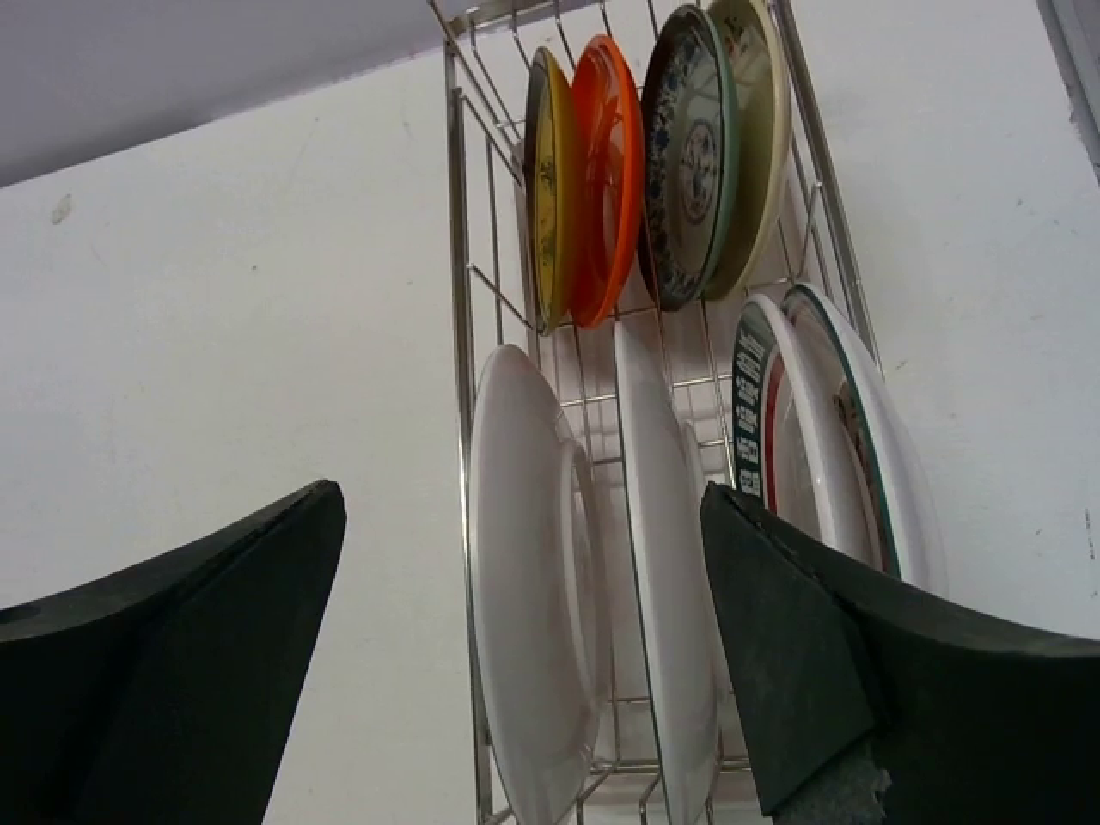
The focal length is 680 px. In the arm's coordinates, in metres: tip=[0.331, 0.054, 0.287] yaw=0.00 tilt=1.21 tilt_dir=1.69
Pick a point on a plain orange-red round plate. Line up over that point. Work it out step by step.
Plain orange-red round plate: at (605, 93)
Going straight down, the gripper lands at: (682, 584)
Gap right in the image ≈ -0.008 m
Gap up in the image ≈ 0.234 m
Image right, in the arm's axes = (cos(yaw), sin(yaw)) = (cos(0.00), sin(0.00)) = (1.000, 0.000)
Image up, in the arm's axes = (-sin(yaw), cos(yaw)) = (0.000, 1.000)
Move = gap right × image right + gap up × image up = -0.008 × (1.000, 0.000) + 0.234 × (0.000, 1.000) = (-0.008, 0.234) m
Goal = tip + move = (0.331, 0.054) + (-0.008, 0.234) = (0.323, 0.288) m
Distance to move = √((-0.008)² + 0.234²) = 0.234 m
Lined up before moving (within 0.02 m)? 0.234 ≥ 0.02, so no
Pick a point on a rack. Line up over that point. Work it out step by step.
Rack: at (693, 368)
Going straight down, the gripper lands at: (682, 584)
Gap right in the image ≈ 0.015 m
Gap up in the image ≈ 0.129 m
Image right, in the arm's axes = (cos(yaw), sin(yaw)) = (cos(0.00), sin(0.00)) = (1.000, 0.000)
Image up, in the arm's axes = (-sin(yaw), cos(yaw)) = (0.000, 1.000)
Move = gap right × image right + gap up × image up = 0.015 × (1.000, 0.000) + 0.129 × (0.000, 1.000) = (0.015, 0.129) m
Goal = tip + move = (0.331, 0.054) + (0.015, 0.129) = (0.346, 0.183) m
Distance to move = √(0.015² + 0.129²) = 0.130 m
Lined up before moving (within 0.02 m)? 0.130 ≥ 0.02, so no
